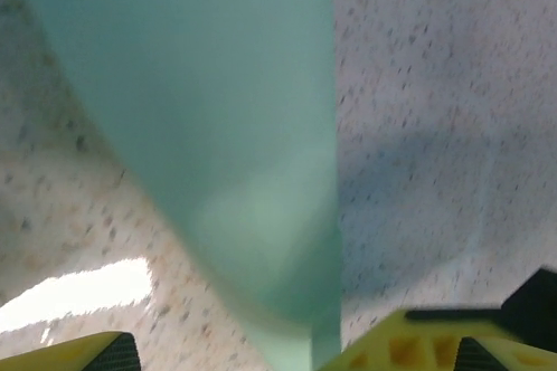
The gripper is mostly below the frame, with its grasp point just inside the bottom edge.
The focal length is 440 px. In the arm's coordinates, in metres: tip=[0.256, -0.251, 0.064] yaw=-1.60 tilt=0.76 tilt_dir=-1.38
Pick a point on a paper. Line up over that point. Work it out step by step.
Paper: pixel (190, 34)
Going straight down, the gripper lands at: (174, 266)
Offset right in the picture ≈ 0.010 m
Offset up in the picture ≈ 0.066 m
Picture right, in the arm's axes = (cos(yaw), sin(yaw)) = (cos(-1.60), sin(-1.60)) = (-0.029, -1.000)
Picture up, in the arm's axes = (-sin(yaw), cos(yaw)) = (1.000, -0.029)
Move = offset right × picture right + offset up × picture up = 0.010 × (-0.029, -1.000) + 0.066 × (1.000, -0.029) = (0.066, -0.012) m
New position = tip + move = (0.256, -0.251) + (0.066, -0.012) = (0.322, -0.263) m
Length of the move = √(0.066² + (-0.012)²) = 0.067 m
Lined up before the move (within 0.02 m)? 0.067 ≥ 0.02, so no
